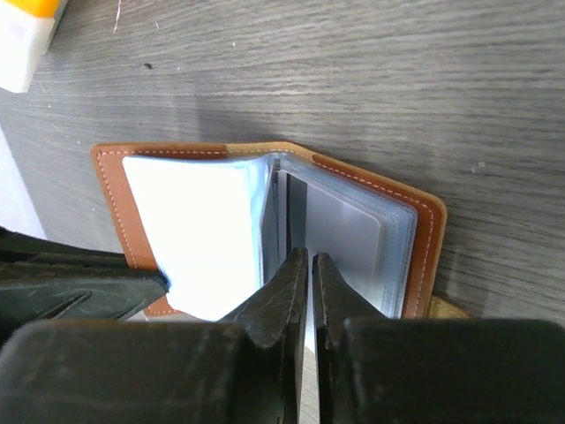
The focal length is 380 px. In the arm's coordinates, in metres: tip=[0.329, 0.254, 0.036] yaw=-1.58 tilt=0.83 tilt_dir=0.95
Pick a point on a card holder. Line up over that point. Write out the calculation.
Card holder: pixel (420, 305)
Spot straight below the gripper: (343, 236)
Gap right in the image ≈ 0.041 m
Gap up in the image ≈ -0.010 m
Image right, in the arm's axes = (cos(yaw), sin(yaw)) = (cos(-1.58), sin(-1.58)) = (-0.009, -1.000)
Image up, in the arm's axes = (-sin(yaw), cos(yaw)) = (1.000, -0.009)
Move = gap right × image right + gap up × image up = 0.041 × (-0.009, -1.000) + (-0.010) × (1.000, -0.009) = (-0.010, -0.041) m
Goal = tip + move = (0.329, 0.254) + (-0.010, -0.041) = (0.319, 0.213) m
Distance to move = √((-0.010)² + (-0.041)²) = 0.042 m
Lined up already (within 0.02 m)? 0.042 ≥ 0.02, so no
